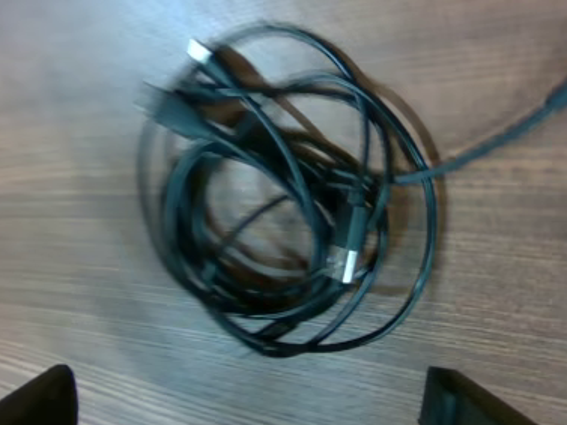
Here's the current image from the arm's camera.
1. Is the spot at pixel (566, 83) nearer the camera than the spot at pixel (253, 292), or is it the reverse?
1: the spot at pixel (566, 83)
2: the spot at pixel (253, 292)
1: the spot at pixel (566, 83)
